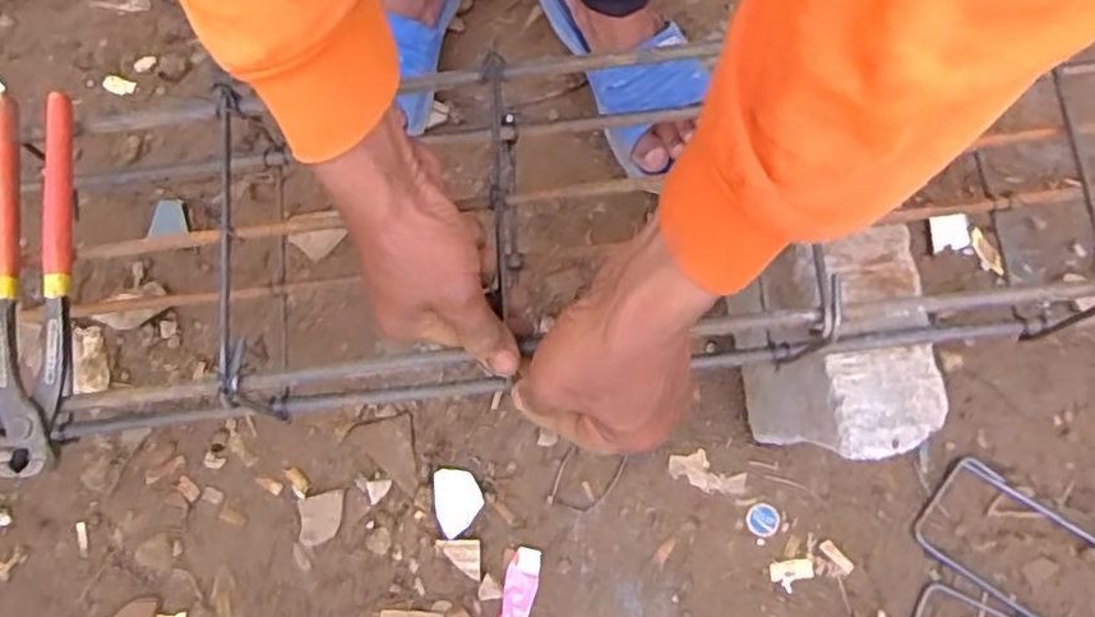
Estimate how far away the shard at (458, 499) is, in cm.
65.5
